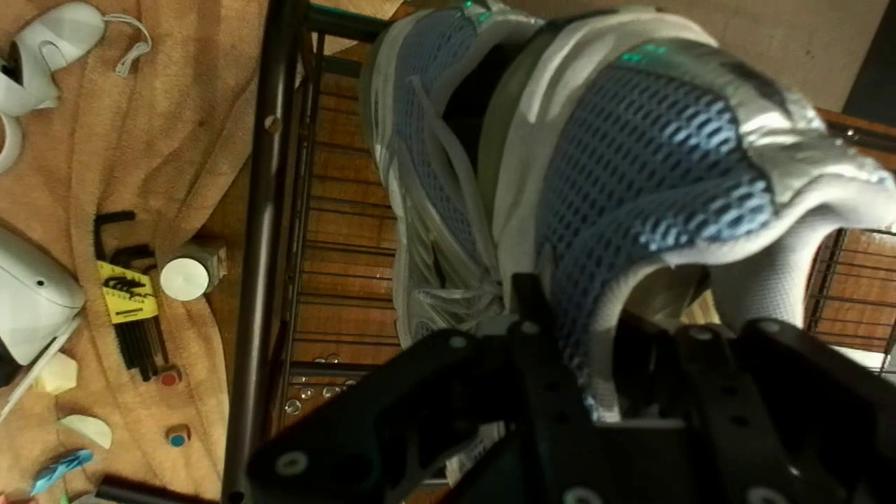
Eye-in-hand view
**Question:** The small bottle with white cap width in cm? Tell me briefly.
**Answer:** The small bottle with white cap: about 4.7 cm.

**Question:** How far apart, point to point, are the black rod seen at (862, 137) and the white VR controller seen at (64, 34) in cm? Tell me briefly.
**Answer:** It comes to 69.0 cm.

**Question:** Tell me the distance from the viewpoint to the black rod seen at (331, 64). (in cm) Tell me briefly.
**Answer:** The black rod seen at (331, 64) sits about 45.4 cm away.

